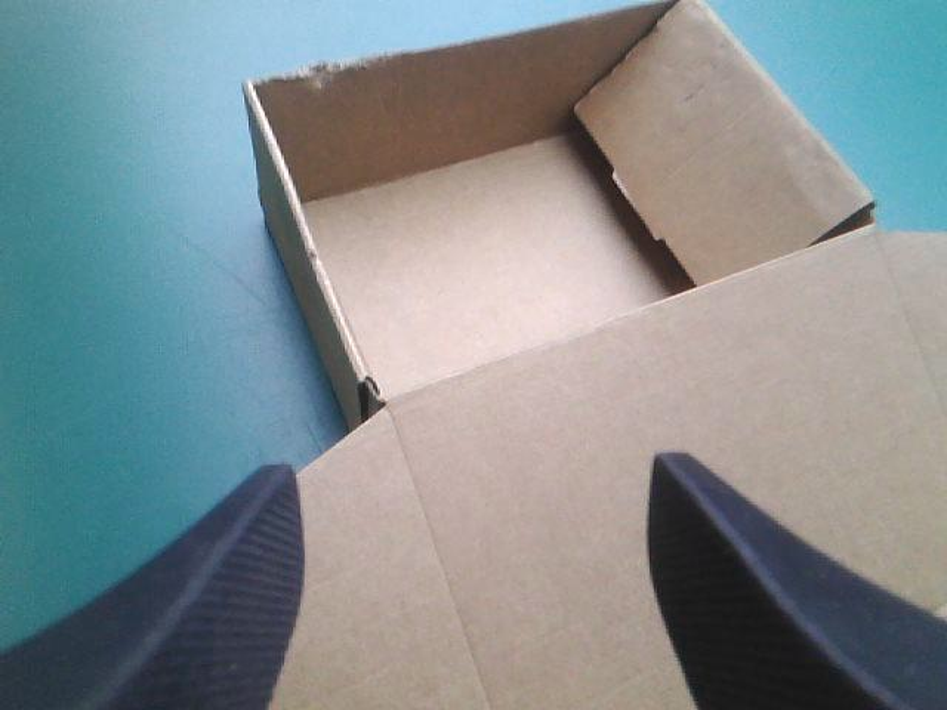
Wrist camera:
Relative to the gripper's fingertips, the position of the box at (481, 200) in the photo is higher.
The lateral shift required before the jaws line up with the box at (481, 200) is 1.1 cm right.
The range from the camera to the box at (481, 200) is 47.5 cm.
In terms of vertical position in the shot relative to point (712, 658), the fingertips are further up.
